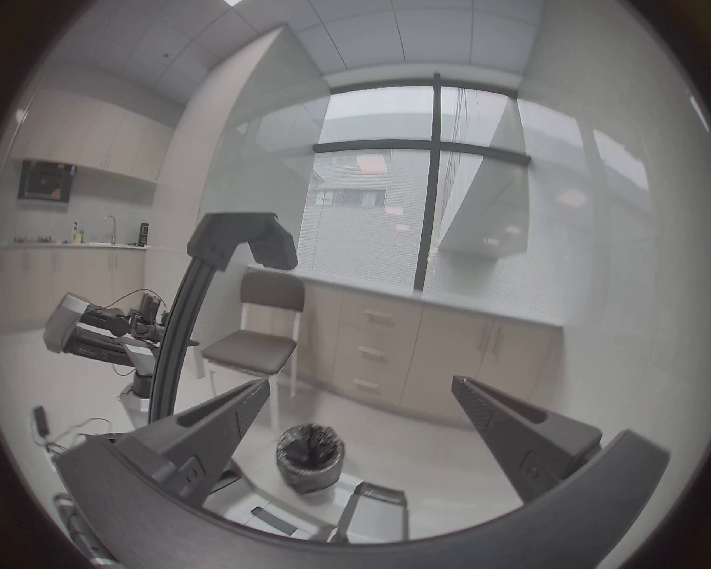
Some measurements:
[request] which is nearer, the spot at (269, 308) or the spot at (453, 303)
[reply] The nearer one is the spot at (453, 303).
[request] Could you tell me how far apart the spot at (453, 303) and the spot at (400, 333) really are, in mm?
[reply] Around 316 mm, point to point.
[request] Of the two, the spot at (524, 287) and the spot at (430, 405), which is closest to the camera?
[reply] The nearer one is the spot at (430, 405).
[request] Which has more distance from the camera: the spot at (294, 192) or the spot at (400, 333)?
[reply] That would be the spot at (294, 192).
